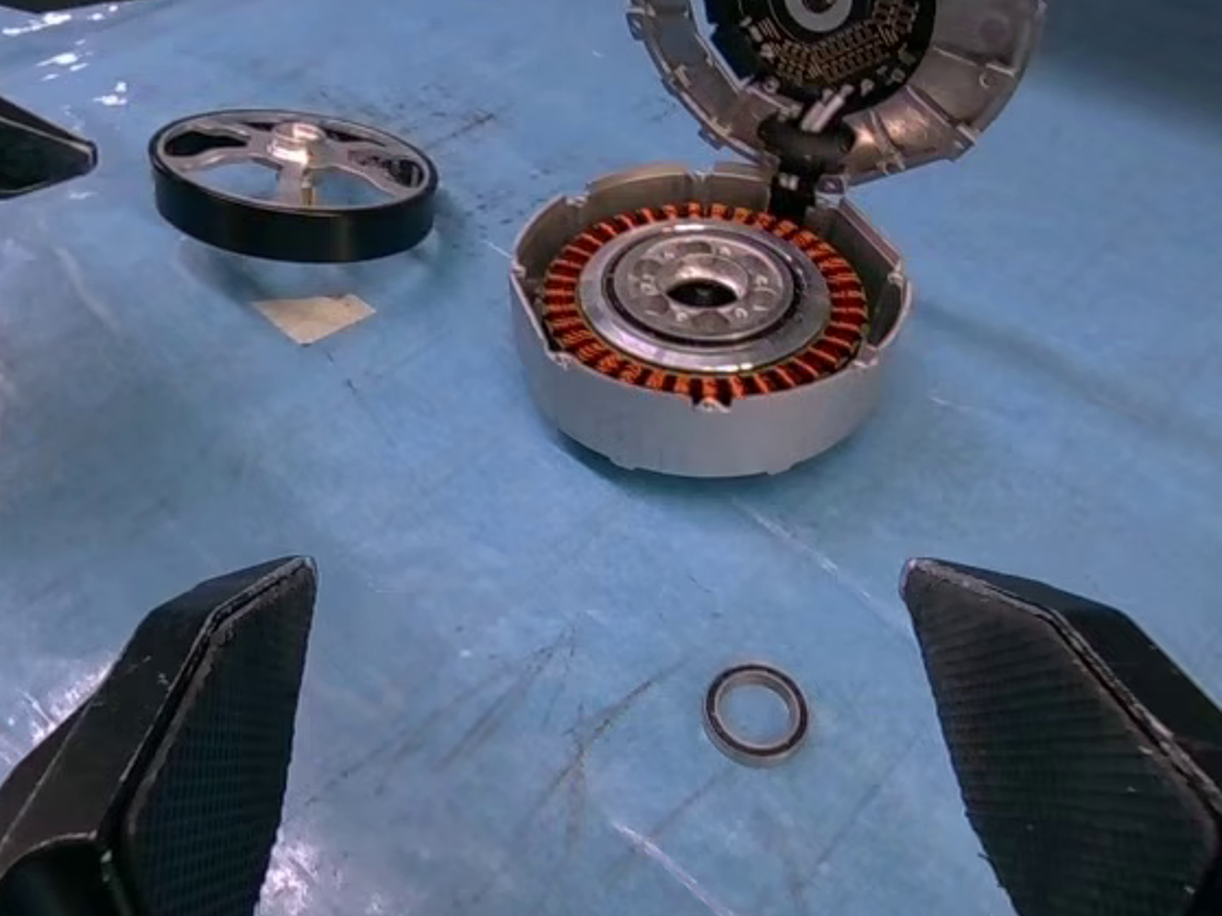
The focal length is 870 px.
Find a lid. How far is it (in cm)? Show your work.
Position in the image: (860, 77)
Edges: (665, 80), (1017, 80)
Apparent span = 1017 - 665 = 352 px
Physical span ≈ 8.1 cm
Distance = focal length · physical span / apparent span = 870 · 8.1 / 352 = 20.0 cm
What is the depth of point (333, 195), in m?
0.264
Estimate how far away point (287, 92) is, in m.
0.333
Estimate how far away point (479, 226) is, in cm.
27.2
